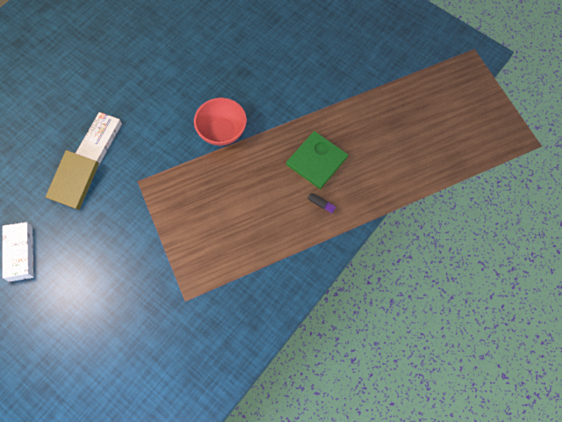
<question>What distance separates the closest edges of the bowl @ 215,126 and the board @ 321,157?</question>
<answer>Around 9 cm</answer>
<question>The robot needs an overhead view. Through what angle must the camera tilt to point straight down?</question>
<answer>Around 22 degrees</answer>
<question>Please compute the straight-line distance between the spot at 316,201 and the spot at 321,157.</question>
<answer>Around 8 cm</answer>
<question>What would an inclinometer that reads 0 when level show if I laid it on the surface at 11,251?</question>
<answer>Around 0 degrees</answer>
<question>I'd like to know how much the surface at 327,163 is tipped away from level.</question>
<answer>Around 0 degrees</answer>
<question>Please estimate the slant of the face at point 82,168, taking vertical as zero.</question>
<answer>Around 77 degrees</answer>
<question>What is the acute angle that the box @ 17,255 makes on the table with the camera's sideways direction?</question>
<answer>Around 80 degrees</answer>
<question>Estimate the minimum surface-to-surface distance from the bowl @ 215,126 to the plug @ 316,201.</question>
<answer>Around 16 cm</answer>
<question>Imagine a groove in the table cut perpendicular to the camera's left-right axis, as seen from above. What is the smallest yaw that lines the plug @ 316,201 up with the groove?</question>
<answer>Around 58 degrees</answer>
